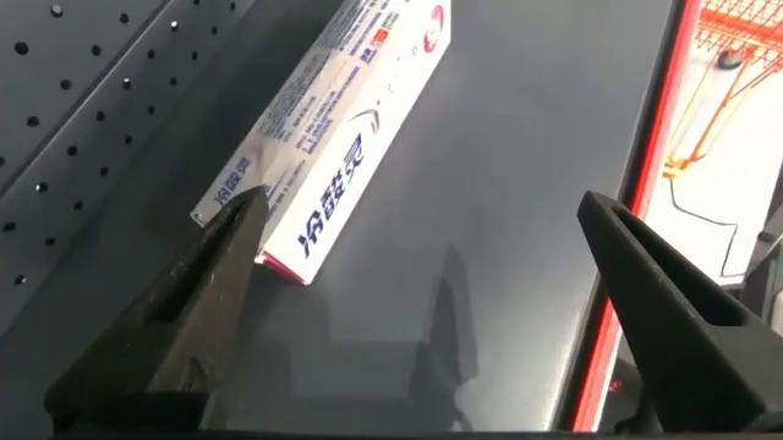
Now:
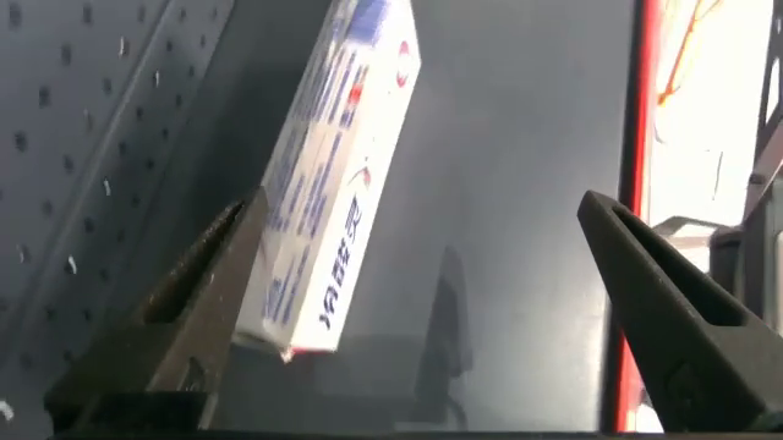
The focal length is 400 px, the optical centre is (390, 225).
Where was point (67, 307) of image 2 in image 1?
[61, 191]
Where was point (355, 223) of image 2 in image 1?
[355, 162]
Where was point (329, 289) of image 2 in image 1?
[315, 214]
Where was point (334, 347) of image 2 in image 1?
[309, 281]
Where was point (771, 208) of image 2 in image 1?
[774, 267]
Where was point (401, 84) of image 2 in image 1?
[428, 50]
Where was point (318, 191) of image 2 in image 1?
[325, 114]
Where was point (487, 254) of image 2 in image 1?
[478, 224]
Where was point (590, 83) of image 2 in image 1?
[611, 87]
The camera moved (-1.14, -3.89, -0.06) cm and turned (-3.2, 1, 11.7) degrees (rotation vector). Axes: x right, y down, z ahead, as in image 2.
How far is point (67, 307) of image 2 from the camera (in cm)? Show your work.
Same point in image 1: (61, 191)
Lens distortion: small
Corrected for the turn = (61, 191) rotated by (3.2, -1, -11.7) degrees = (46, 237)
Shift in y = 237 − 307 = -70 px
Pixels from centre = 237 − 225 = 12 px
Depth = (focal length × move down − pixels from centre × move ahead) / shift = (400 × (-3.89) − 12 × (-0.06)) / (-70) = (-1556 − (-0.72)) / (-70) = -1555.28 / (-70) = 22.2 cm
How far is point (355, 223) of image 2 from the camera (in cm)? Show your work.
Same point in image 1: (355, 162)
Lens distortion: small
Corrected for the turn = (355, 162) rotated by (3.2, -1, -11.7) degrees = (333, 148)
Shift in y = 148 − 223 = -75 px
Pixels from centre = 148 − 225 = -77 px
Depth = (focal length × move down − pixels from centre × move ahead) / shift = (400 × (-3.89) − (-77) × (-0.06)) / (-75) = (-1556 − 4.62) / (-75) = -1560.62 / (-75) = 20.8 cm
